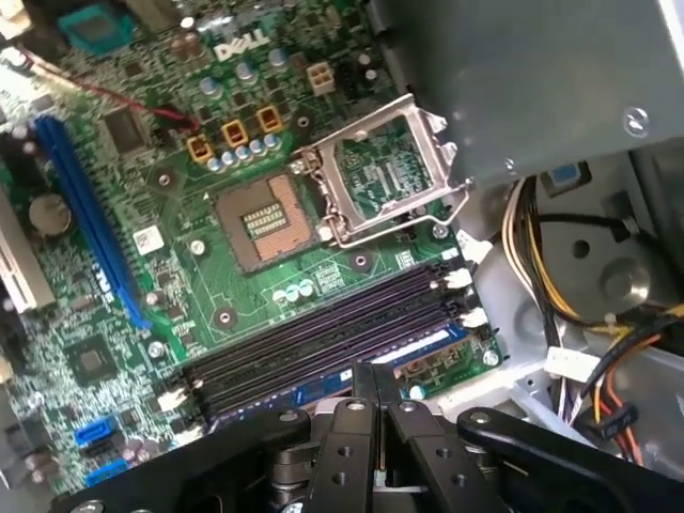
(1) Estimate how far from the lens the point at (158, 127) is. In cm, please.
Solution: 21 centimeters
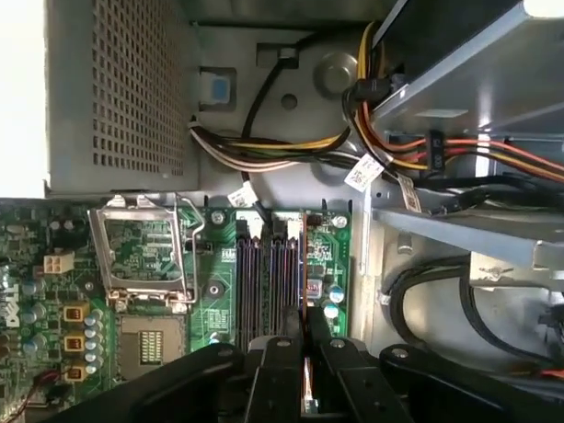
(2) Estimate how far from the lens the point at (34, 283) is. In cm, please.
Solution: 21 centimeters
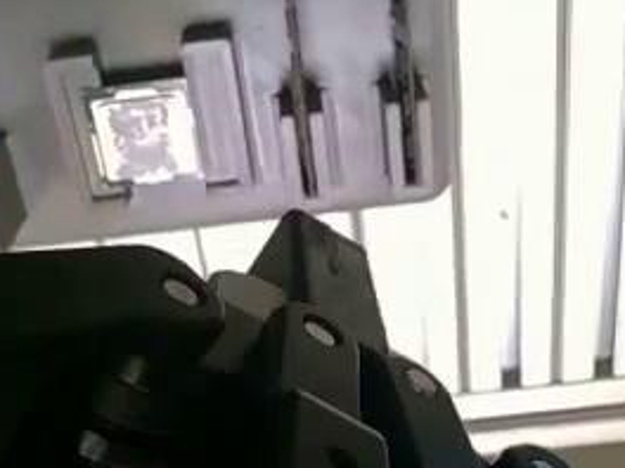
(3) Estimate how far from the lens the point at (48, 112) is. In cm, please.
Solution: 34 centimeters
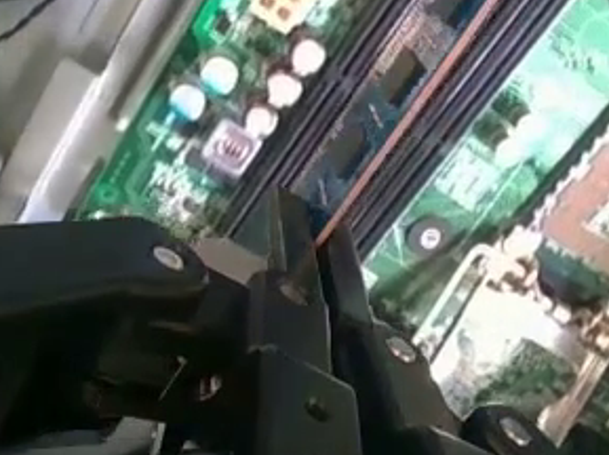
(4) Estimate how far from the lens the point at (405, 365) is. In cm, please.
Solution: 12 centimeters
